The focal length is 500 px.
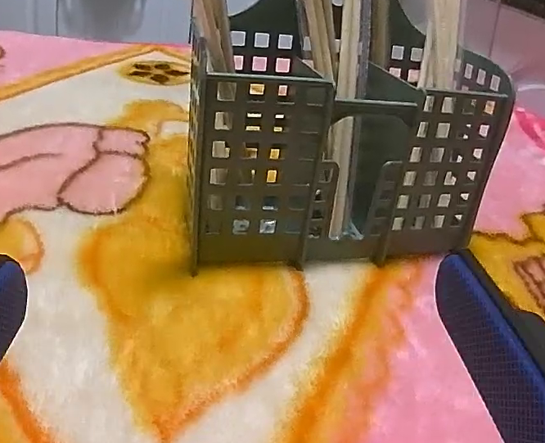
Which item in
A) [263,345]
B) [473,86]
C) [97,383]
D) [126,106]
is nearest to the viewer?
[97,383]

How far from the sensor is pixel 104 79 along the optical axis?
499mm

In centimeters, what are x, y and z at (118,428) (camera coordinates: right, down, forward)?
(-5.7, 8.3, 18.0)

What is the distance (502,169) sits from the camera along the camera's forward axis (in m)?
0.44

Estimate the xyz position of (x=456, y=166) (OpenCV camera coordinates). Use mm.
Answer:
(105, -28, 275)

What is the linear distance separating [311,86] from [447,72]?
0.12 metres

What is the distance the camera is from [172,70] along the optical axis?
0.56 meters

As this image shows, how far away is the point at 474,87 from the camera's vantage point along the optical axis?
289 mm

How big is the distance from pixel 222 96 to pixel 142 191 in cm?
12.9

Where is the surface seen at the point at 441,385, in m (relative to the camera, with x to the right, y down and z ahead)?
(0.079, 0.079, 0.220)

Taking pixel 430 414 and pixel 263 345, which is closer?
pixel 430 414

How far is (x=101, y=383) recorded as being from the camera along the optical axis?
19.7 centimetres

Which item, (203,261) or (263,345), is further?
(203,261)

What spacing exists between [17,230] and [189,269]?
104 millimetres

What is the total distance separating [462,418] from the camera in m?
0.20

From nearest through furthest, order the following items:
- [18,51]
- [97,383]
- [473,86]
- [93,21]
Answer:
[97,383], [473,86], [18,51], [93,21]

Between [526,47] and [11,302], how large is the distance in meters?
0.79

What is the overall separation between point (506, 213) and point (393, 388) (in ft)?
0.69

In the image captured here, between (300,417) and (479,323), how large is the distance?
0.408ft

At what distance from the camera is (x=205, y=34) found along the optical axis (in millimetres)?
212

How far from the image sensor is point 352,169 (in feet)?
0.93

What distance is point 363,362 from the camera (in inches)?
9.03

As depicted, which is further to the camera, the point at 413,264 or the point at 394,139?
the point at 413,264
